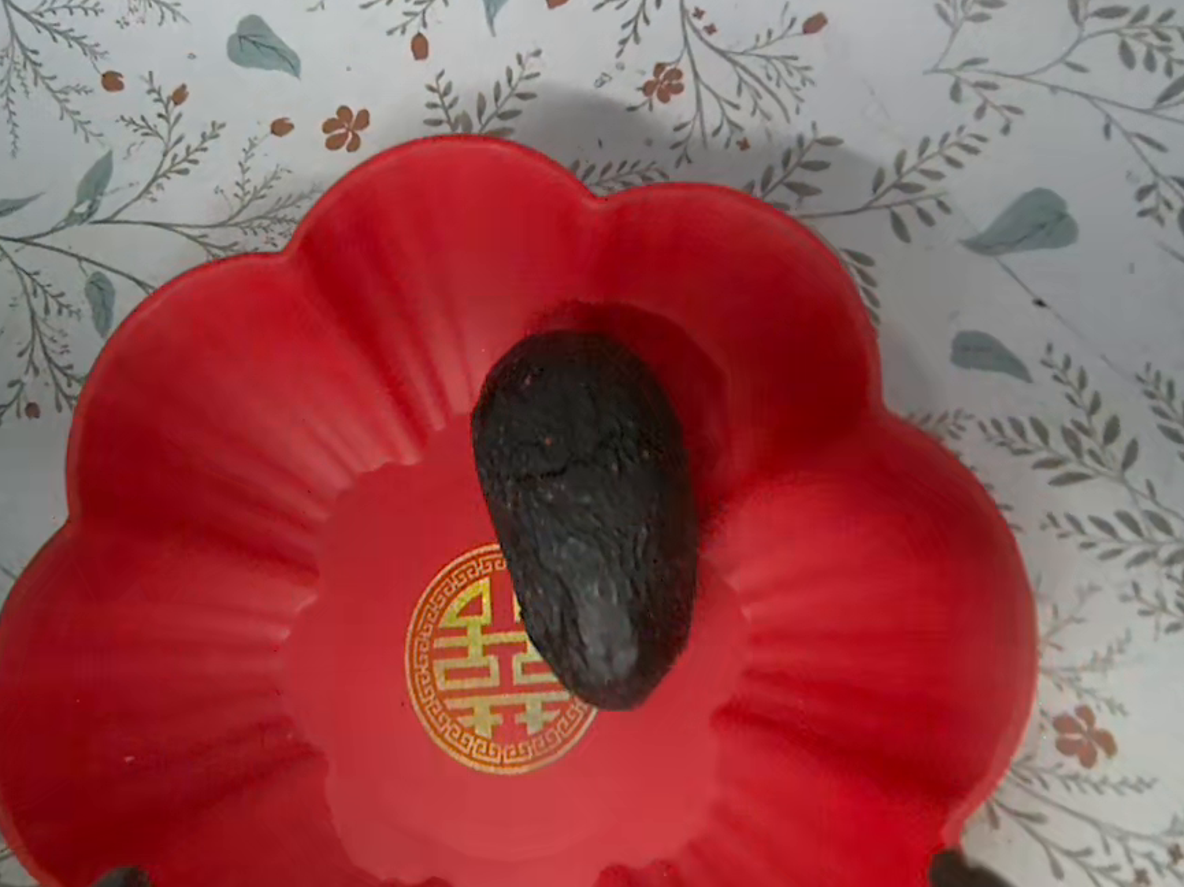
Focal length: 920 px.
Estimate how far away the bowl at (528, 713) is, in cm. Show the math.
Real span ~ 24.0 cm
Edge pixels: (7, 601), (974, 809)
Apparent span = sqrt((974 - 7)**2 + (809 - 601)**2) = 989 px
Distance from the camera = focal length * real span / apparent span = 920 * 24.0 / 989 = 22.3 cm
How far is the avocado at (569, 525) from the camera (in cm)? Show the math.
Real span ~ 4.9 cm
Edge pixels: (502, 546), (692, 489)
Apparent span = sqrt((692 - 502)**2 + (546 - 489)**2) = 198 px
Distance from the camera = focal length * real span / apparent span = 920 * 4.9 / 198 = 22.8 cm
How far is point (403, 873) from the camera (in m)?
0.258
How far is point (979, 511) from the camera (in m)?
0.207
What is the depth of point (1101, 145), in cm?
27.3
